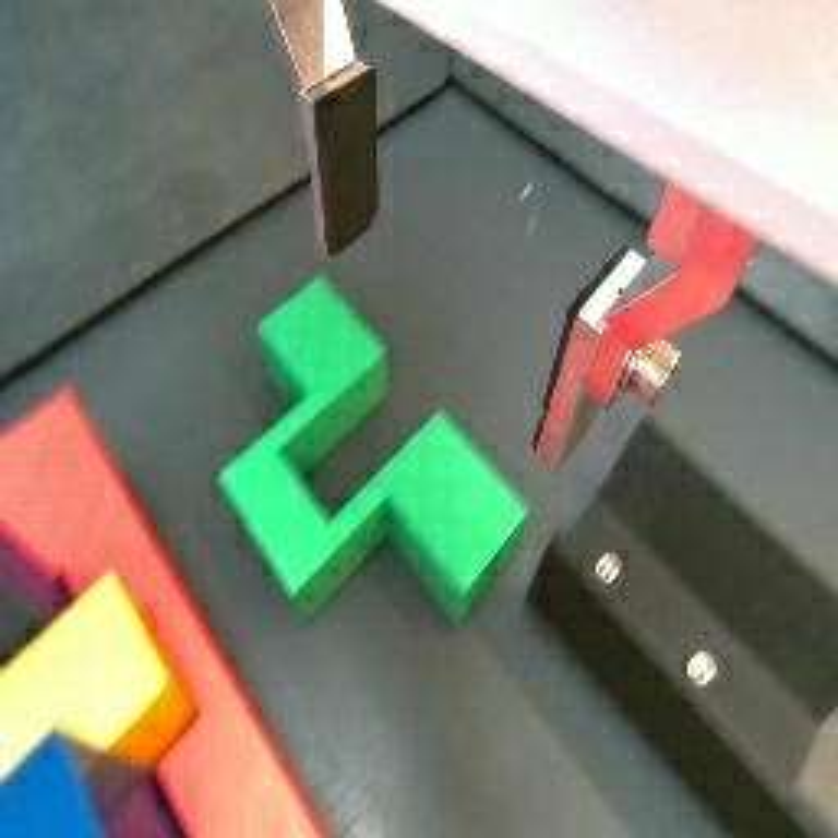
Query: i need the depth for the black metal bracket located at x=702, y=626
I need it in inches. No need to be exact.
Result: around 10 inches
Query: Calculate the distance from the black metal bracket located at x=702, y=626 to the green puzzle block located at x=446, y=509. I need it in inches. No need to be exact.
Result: around 5 inches
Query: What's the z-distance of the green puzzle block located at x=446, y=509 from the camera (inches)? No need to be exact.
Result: around 9 inches
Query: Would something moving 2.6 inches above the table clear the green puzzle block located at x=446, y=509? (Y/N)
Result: Y
